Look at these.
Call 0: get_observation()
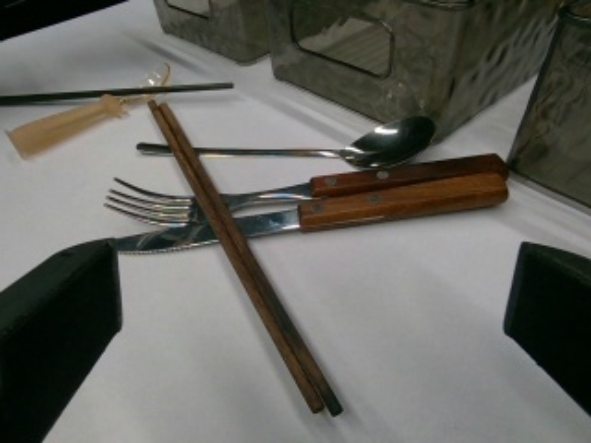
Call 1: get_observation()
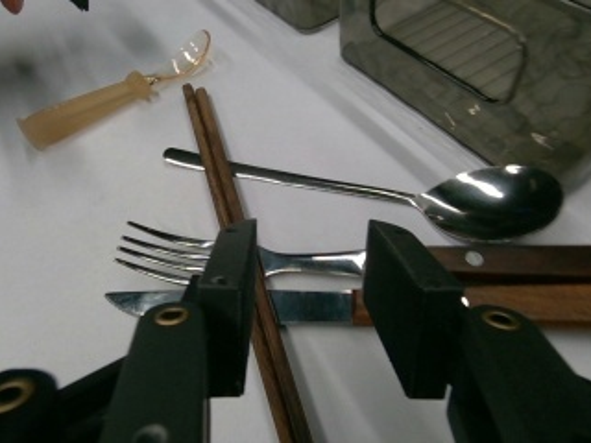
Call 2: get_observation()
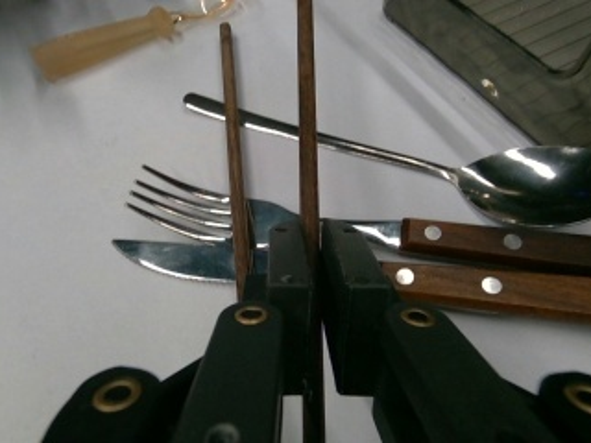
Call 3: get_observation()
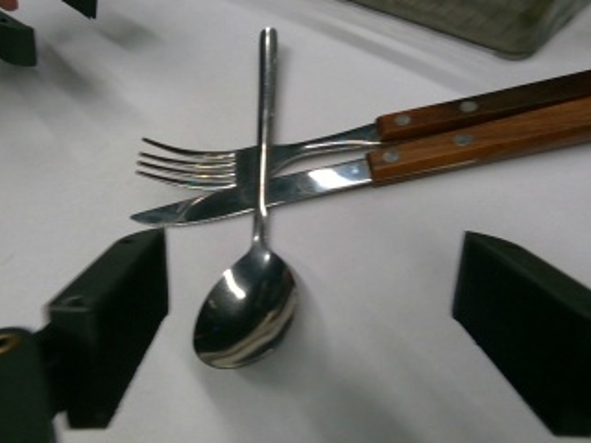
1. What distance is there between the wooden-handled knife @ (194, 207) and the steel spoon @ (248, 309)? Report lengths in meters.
The distance from the wooden-handled knife @ (194, 207) to the steel spoon @ (248, 309) is 0.060 meters.
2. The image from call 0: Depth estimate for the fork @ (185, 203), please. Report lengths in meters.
Measured from the camera, the fork @ (185, 203) is 0.215 meters away.
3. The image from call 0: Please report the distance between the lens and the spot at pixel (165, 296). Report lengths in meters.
The estimated depth of the spot at pixel (165, 296) from the camera is 0.176 meters.
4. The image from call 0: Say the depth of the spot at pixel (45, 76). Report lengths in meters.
The estimated depth of the spot at pixel (45, 76) from the camera is 0.365 meters.
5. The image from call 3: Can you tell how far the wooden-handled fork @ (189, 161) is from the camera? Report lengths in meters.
From the look of it, the wooden-handled fork @ (189, 161) is 0.190 meters from the camera.
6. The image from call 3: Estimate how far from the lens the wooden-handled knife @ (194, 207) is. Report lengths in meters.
Looking through the camera, the wooden-handled knife @ (194, 207) is about 0.172 meters away.
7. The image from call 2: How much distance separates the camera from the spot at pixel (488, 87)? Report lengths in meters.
The range from the camera to the spot at pixel (488, 87) is 0.182 meters.
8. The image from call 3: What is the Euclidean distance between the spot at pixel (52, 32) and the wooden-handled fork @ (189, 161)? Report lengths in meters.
Going straight from the spot at pixel (52, 32) to the wooden-handled fork @ (189, 161) covers 0.212 meters.
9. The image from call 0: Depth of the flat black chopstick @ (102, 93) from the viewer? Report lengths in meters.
The z-distance from the camera to the flat black chopstick @ (102, 93) is 0.315 meters.
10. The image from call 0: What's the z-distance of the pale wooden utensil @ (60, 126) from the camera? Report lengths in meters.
Along the camera's viewing axis, the pale wooden utensil @ (60, 126) is 0.273 meters out.
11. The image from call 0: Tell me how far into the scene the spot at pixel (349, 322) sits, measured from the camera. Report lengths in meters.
Looking through the camera, the spot at pixel (349, 322) is about 0.160 meters away.
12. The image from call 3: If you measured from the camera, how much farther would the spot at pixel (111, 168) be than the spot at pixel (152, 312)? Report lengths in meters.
Seen from the camera, the spot at pixel (111, 168) lies further off than the spot at pixel (152, 312) by about 0.116 meters.
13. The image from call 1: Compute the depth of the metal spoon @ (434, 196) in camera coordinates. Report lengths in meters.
The distance between the lens and the metal spoon @ (434, 196) is 0.176 meters.
